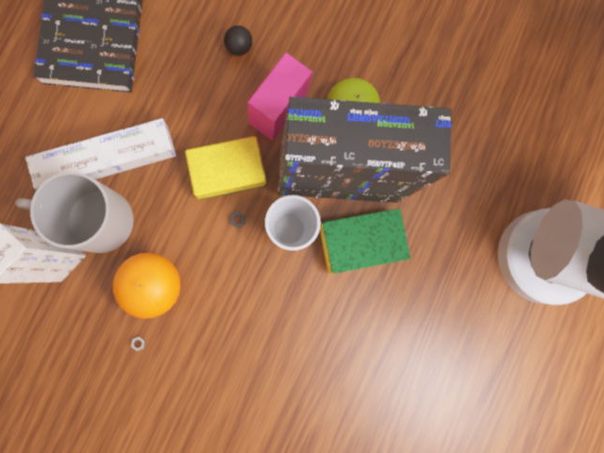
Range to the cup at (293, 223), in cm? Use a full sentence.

The cup at (293, 223) is at a depth of 69.6 cm.

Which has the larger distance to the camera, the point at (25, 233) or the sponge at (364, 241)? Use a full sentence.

Of the point at (25, 233) and the sponge at (364, 241), the camera is farther from the sponge at (364, 241).

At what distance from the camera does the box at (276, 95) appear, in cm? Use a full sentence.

From the viewpoint of this photo, the box at (276, 95) is 62.6 cm away.

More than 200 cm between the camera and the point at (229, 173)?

No

